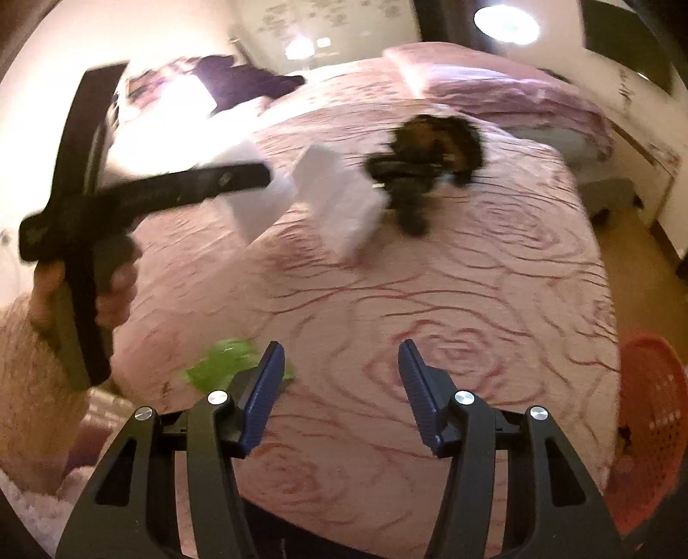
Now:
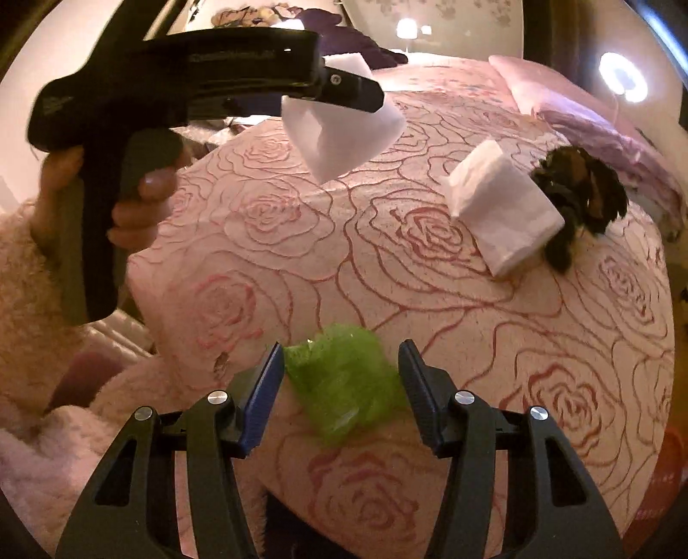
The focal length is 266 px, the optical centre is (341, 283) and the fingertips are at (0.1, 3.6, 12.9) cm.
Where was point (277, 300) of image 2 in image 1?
[191, 335]
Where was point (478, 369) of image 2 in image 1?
[339, 344]
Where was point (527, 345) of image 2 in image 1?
[387, 312]
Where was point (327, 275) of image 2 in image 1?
[219, 307]
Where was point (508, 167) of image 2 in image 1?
[330, 168]
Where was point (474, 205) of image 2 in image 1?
[317, 210]
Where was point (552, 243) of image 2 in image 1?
[398, 215]
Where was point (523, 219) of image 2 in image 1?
[355, 207]
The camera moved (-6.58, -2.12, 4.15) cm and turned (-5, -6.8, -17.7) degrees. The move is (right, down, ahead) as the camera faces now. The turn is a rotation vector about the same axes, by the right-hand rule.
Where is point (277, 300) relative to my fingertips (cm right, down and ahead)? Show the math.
In image 1: (191, 335)
Lens distortion: too large to triangulate
Estimated depth ≈ 16.7 cm
Right of the camera = (x − centre x) × depth ÷ focal length = (277 − 341) × 16.7 ÷ 266 = -4.0 cm
Down from the camera = (y − centre y) × depth ÷ focal length = (300 − 283) × 16.7 ÷ 266 = 1.1 cm
From the fingertips = (right, down, depth) − fingertips = (-4.0, 1.1, 16.7) − (0.1, 3.6, 12.9) = (-4.1, -2.5, 3.8) cm
Would closing now pinch that exact spot? no
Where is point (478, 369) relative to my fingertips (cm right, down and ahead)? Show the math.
In image 1: (339, 344)
Lens distortion: too large to triangulate
Estimated depth ≈ 12.4 cm
Right of the camera ≈ 7.4 cm
Down from the camera ≈ 4.6 cm
From the fingertips = (right, down, depth) − fingertips = (7.4, 4.6, 12.4) − (0.1, 3.6, 12.9) = (7.3, 1.0, -0.5) cm
Would closing now pinch that exact spot? no
